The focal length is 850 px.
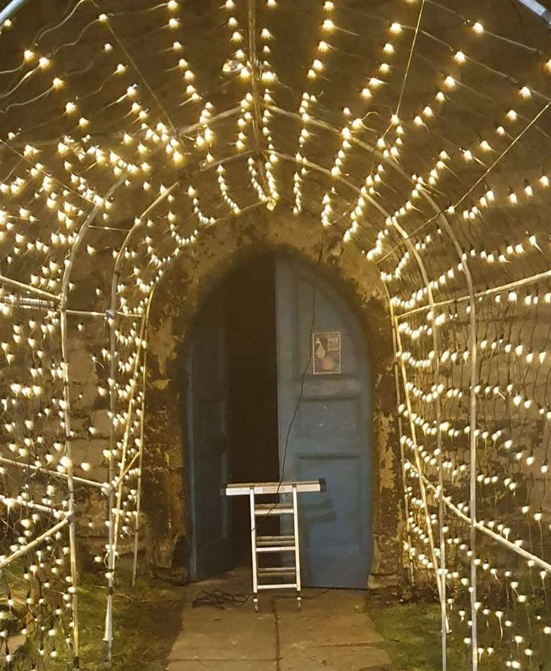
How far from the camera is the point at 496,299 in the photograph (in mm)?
4865

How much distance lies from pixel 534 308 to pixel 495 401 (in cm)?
81

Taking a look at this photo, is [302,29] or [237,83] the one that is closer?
[237,83]

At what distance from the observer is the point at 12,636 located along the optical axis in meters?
4.44

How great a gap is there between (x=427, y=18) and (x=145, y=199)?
2.08 m

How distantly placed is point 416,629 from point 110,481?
80.2 inches

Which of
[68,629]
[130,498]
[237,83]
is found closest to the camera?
[237,83]

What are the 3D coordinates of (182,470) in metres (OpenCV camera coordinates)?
(-0.66, 0.95, 6.05)

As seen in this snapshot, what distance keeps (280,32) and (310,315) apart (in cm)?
232

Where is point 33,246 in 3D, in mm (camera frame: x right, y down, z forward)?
(-1371, -507, 4824)

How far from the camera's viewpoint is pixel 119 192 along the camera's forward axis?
5497mm

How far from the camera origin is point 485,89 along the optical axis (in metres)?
5.11

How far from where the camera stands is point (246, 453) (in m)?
7.96

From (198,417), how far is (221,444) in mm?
463

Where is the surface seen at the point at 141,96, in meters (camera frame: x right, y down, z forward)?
(-0.70, -1.26, 4.47)

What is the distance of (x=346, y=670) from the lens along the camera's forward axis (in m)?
4.54

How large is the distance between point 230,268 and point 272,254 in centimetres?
58

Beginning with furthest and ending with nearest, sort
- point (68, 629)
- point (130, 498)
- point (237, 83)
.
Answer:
1. point (130, 498)
2. point (68, 629)
3. point (237, 83)

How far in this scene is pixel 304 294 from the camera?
624 cm

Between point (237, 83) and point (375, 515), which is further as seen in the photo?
point (375, 515)

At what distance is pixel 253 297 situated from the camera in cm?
758

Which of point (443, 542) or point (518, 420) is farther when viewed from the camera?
point (518, 420)

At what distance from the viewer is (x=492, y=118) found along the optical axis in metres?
4.89
